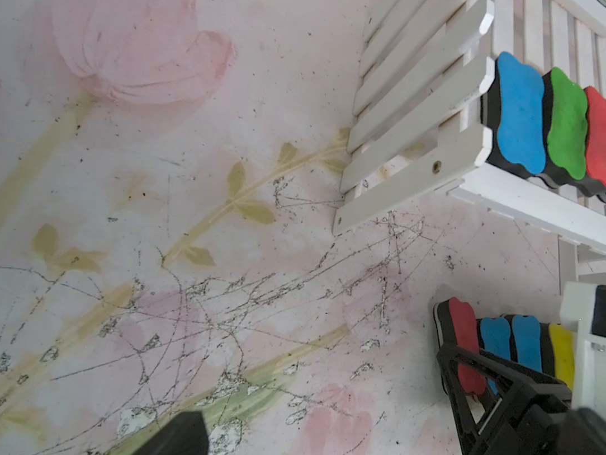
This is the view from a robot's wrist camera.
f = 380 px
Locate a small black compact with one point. Not visible
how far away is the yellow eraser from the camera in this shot 13.2 inches
